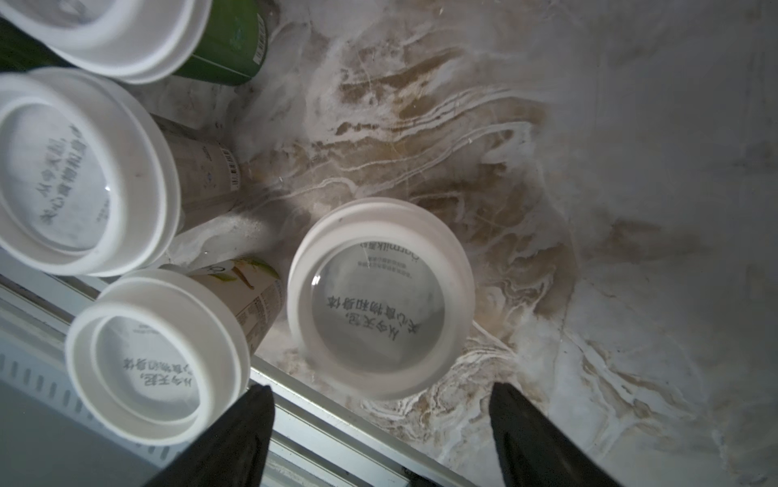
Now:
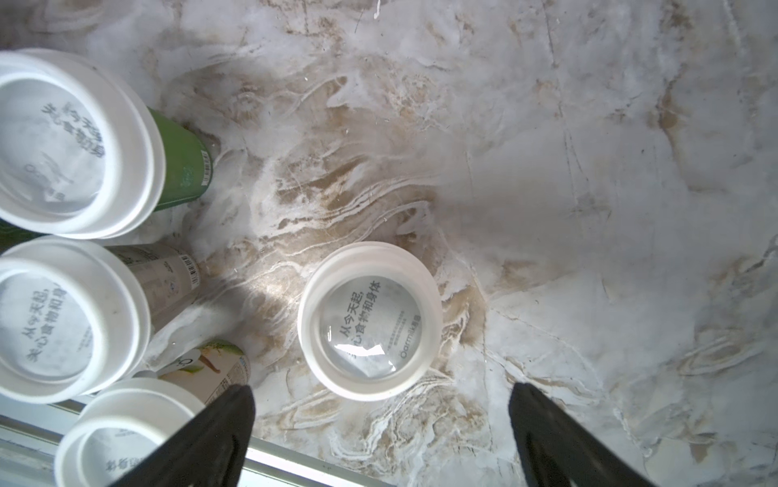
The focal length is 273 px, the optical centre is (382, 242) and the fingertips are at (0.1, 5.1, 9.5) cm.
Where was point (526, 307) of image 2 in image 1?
[631, 285]
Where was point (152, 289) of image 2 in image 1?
[186, 170]
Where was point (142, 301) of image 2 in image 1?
[173, 177]
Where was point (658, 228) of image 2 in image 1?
out of view
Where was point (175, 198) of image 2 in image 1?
[221, 61]
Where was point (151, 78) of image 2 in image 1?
out of view
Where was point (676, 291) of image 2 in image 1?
out of view
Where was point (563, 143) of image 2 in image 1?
[748, 62]
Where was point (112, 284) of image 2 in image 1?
[139, 141]
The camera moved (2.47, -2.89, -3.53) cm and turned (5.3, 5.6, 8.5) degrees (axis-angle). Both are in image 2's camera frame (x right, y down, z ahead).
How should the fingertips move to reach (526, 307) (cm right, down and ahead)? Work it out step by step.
Same point in image 1: (631, 285)
Lens distortion: small
Without the rotation = (631, 285) rotated by (-5.3, -5.6, -8.5) degrees = (594, 274)
Disparity in x = 594 − 526 = 68 px
Pixels from centre = 594 − 382 = 212 px
Depth = (focal length × move right − pixels from centre × move ahead) / disparity = (273 × 2.47 − 212 × (-3.53)) / 68 = (674.31 − (-748.36)) / 68 = 1422.67 / 68 = 20.9 cm
Right of the camera ≈ 11.1 cm
Down from the camera ≈ 4.6 cm
From the fingertips = (right, down, depth) − fingertips = (11.1, 4.6, 20.9) − (0.1, 5.1, 9.5) = (11.0, -0.5, 11.4) cm
Would the fingertips close on that exact spot? no
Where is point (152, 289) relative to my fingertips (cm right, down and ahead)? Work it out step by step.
Same point in image 1: (186, 170)
Lens distortion: small, but non-square pixels can throw off triangulation
Estimated depth ≈ 14.9 cm
Right of the camera ≈ -12.6 cm
Down from the camera ≈ 2.4 cm
From the fingertips = (right, down, depth) − fingertips = (-12.6, 2.4, 14.9) − (0.1, 5.1, 9.5) = (-12.7, -2.7, 5.4) cm
Would the fingertips close on that exact spot? no
